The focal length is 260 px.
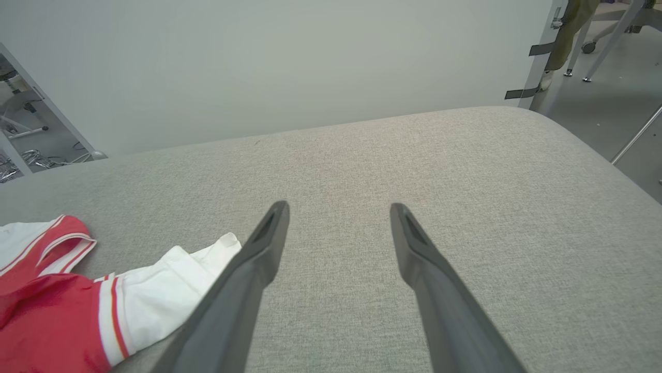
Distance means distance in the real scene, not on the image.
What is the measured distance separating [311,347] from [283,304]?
1.54 inches

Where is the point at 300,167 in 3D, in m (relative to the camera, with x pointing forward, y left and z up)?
(0.333, 0.040, 0.025)

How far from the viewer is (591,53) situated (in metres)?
1.507

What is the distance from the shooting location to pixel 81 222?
292 millimetres

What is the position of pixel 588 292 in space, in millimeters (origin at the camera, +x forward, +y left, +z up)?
(181, -193, -80)

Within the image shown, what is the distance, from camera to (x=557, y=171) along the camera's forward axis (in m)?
0.276

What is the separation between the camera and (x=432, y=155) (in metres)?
0.319

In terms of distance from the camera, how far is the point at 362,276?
210mm

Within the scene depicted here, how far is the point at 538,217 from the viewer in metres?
0.232

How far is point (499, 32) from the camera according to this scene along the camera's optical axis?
47.8cm

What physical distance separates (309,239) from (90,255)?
0.805 feet

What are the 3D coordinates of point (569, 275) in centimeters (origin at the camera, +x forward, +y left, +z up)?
(19.1, -18.7, -7.1)

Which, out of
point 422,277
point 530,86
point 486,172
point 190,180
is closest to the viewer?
point 422,277

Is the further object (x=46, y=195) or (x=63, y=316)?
(x=46, y=195)

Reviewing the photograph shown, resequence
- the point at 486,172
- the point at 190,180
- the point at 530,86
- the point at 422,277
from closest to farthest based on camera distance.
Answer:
1. the point at 422,277
2. the point at 486,172
3. the point at 190,180
4. the point at 530,86

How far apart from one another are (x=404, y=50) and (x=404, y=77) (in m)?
0.057

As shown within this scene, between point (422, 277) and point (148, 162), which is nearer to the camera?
point (422, 277)

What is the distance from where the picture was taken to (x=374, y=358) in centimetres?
16.9

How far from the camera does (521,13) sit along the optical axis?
454 millimetres

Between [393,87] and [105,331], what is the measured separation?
592 millimetres

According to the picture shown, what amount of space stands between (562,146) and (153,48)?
0.750 meters

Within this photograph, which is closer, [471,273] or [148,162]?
[471,273]

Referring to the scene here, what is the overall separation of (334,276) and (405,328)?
0.214 ft
